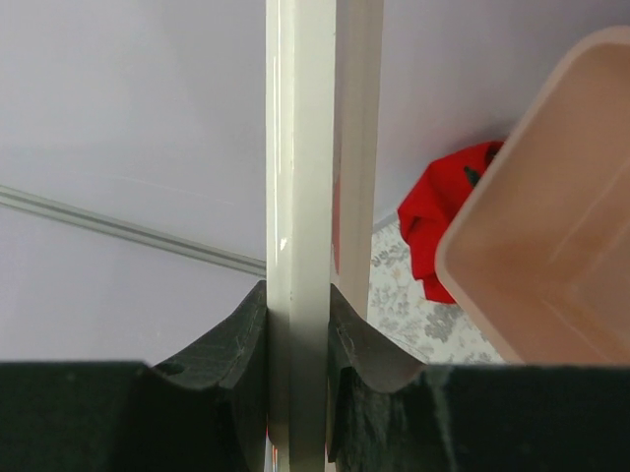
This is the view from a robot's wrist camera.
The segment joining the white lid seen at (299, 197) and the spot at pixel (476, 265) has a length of three hundred twelve millimetres.
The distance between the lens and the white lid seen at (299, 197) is ninety-seven millimetres.
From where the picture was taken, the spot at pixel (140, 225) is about eight hundred sixty-nine millimetres away.
